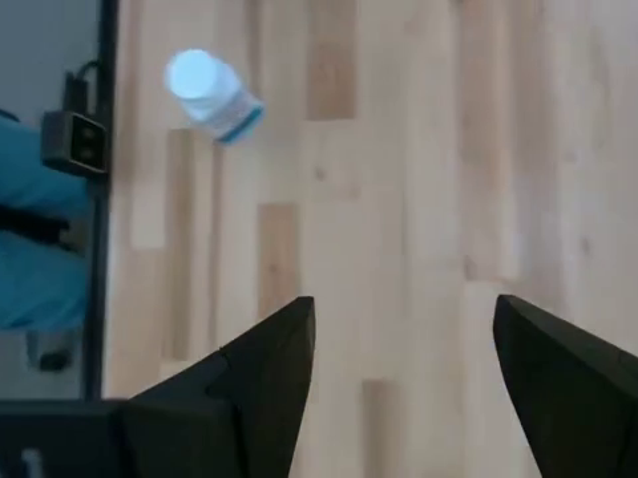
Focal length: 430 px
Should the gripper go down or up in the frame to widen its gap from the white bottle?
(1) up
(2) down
2
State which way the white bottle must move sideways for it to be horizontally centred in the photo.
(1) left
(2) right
2
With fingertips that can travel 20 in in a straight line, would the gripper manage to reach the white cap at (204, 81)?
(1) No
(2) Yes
2
